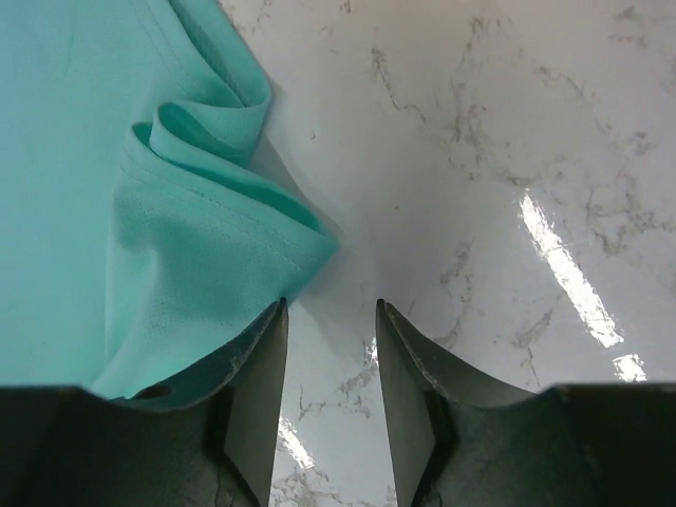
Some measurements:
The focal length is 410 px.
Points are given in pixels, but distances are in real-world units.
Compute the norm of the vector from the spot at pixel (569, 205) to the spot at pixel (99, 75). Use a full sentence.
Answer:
The estimated distance from the spot at pixel (99, 75) to the spot at pixel (569, 205) is 18.3 centimetres.
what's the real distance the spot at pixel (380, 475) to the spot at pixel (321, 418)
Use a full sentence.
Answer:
Measured point to point, the spot at pixel (380, 475) and the spot at pixel (321, 418) are 3.3 centimetres apart.
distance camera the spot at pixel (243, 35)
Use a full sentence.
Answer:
The range from the camera to the spot at pixel (243, 35) is 14.6 centimetres.
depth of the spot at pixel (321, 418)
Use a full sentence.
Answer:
The spot at pixel (321, 418) is at a depth of 17.1 centimetres.
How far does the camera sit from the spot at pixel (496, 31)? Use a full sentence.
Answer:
The spot at pixel (496, 31) sits 12.3 centimetres from the camera.
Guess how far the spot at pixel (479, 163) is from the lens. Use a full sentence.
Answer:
The estimated depth of the spot at pixel (479, 163) from the camera is 13.2 centimetres.
